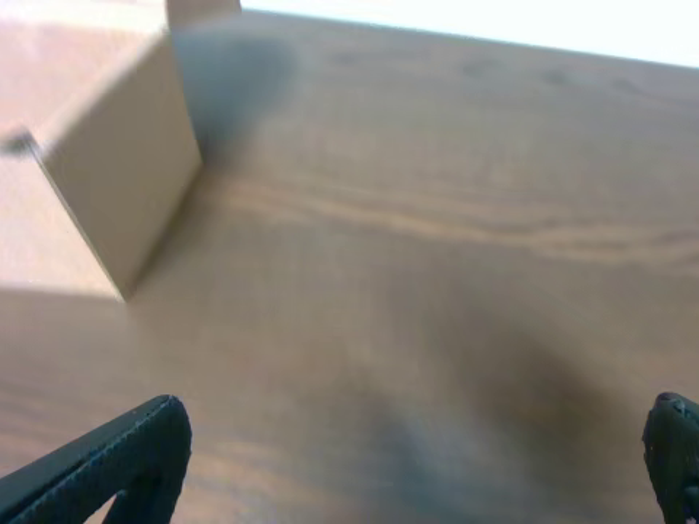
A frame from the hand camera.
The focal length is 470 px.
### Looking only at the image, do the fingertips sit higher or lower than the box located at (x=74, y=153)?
lower

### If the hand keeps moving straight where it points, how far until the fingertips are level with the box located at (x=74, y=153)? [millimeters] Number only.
142

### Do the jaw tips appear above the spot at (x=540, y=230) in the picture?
no

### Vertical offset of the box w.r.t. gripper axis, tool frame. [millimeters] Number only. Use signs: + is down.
-27

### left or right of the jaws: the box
left

